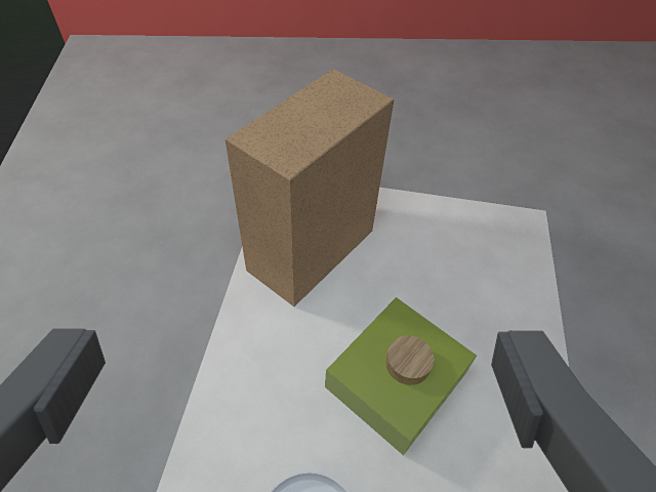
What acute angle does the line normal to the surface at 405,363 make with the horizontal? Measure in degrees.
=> 90°.
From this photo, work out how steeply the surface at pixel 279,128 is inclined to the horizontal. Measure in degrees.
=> 0°.
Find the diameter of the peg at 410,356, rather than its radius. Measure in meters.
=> 0.03 metres.
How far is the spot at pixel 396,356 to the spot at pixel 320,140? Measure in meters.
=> 0.16 metres.
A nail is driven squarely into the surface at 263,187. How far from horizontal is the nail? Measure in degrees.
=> 0°.
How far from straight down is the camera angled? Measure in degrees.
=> 38°.
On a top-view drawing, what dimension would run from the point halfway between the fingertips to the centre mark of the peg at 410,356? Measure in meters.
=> 0.13 metres.
